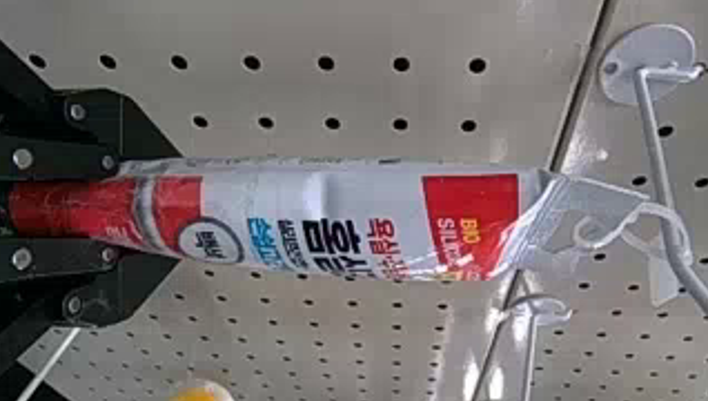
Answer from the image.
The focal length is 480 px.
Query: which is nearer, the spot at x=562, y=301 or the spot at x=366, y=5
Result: spot at x=366, y=5
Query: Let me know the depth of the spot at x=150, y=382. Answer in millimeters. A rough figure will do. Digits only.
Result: 445
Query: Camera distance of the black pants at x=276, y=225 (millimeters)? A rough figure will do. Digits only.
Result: No black pants in this image
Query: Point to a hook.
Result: x=653, y=148
